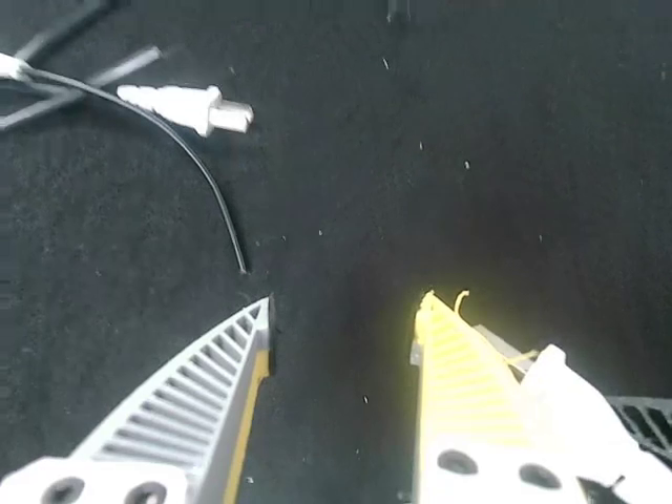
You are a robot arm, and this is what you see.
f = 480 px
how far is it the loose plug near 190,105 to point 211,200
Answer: It's about 4 cm.
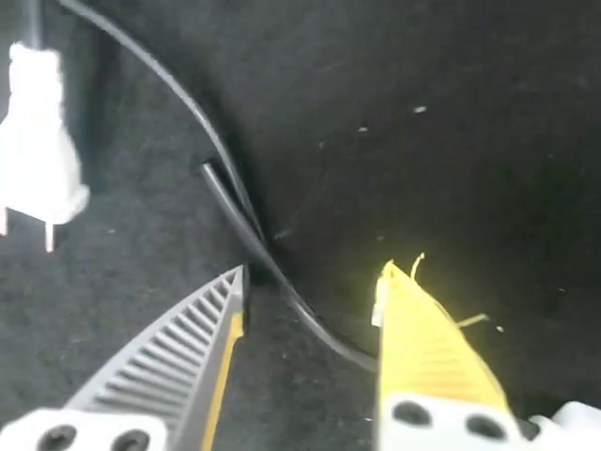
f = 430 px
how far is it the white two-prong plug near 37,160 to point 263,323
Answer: It's about 7 cm.
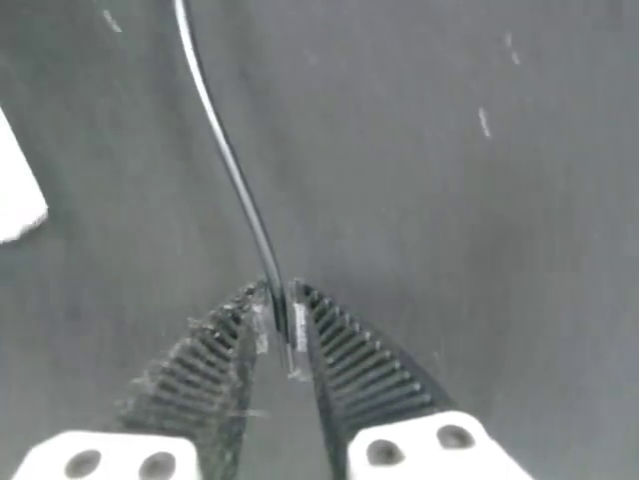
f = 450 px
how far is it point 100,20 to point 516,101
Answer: It's about 12 cm.
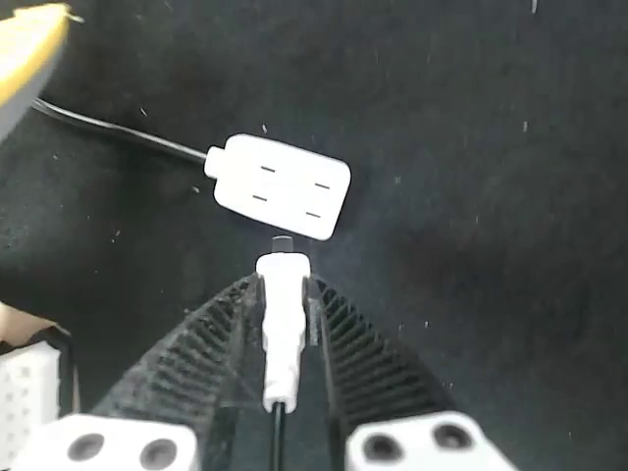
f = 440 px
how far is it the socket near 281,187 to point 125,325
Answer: It's about 10 cm.
